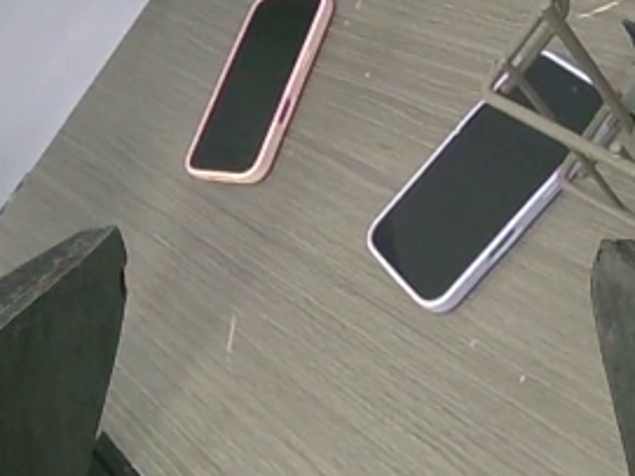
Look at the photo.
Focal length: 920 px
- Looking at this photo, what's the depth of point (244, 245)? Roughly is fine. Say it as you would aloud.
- Six hundred two millimetres
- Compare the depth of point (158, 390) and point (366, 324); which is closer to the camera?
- Point (366, 324)
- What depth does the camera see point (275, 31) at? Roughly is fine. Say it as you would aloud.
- Six hundred fifty-seven millimetres
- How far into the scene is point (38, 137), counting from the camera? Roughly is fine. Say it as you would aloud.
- Eight hundred seventy-two millimetres
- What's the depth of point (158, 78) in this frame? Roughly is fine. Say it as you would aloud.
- Seven hundred forty-one millimetres
